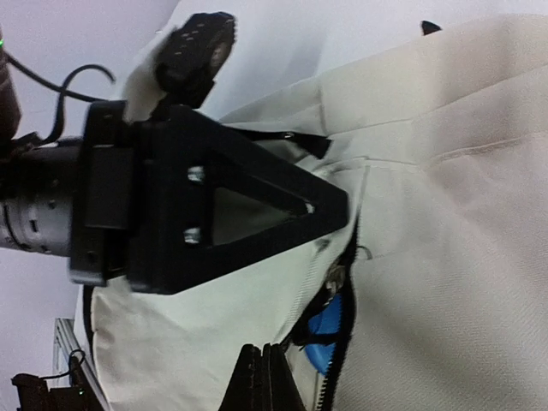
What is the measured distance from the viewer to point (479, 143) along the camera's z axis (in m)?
0.116

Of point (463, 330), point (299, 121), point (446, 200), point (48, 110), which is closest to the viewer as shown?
point (463, 330)

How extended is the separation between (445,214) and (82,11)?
23.88 inches

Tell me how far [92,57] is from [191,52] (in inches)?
17.62

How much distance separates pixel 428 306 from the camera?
110 millimetres

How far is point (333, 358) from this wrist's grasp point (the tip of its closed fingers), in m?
0.048

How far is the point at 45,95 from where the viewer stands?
15.05 inches

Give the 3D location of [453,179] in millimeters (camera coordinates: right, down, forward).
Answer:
(88, -13, 121)

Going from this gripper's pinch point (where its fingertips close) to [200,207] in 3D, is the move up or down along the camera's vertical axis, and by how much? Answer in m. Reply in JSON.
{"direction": "up", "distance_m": 0.051}

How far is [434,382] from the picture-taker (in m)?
0.094

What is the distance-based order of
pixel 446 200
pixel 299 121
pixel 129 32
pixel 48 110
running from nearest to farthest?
pixel 446 200 → pixel 299 121 → pixel 48 110 → pixel 129 32

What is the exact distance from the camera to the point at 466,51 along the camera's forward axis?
0.122 meters

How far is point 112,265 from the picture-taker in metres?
0.087

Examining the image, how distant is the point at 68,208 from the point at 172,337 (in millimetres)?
128

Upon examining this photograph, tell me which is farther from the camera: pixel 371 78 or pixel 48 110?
pixel 48 110

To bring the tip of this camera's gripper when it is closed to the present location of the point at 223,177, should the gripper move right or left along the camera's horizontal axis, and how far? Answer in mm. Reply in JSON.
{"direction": "left", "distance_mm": 20}

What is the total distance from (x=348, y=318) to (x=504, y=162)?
105mm

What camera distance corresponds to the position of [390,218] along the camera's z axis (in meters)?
0.136

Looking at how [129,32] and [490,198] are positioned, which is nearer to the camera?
[490,198]

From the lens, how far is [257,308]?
0.158m

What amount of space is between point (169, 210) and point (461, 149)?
0.441 ft

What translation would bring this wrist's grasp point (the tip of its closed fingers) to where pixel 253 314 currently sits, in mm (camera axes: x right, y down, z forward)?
(-11, 10, 66)

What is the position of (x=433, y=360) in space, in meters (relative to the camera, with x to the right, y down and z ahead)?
(0.069, 0.065, 0.099)

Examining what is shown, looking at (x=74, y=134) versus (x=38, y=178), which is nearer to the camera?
(x=38, y=178)

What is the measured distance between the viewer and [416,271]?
0.120 meters

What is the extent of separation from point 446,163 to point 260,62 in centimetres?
21.6

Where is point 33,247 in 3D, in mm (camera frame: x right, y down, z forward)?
(-112, 20, 110)
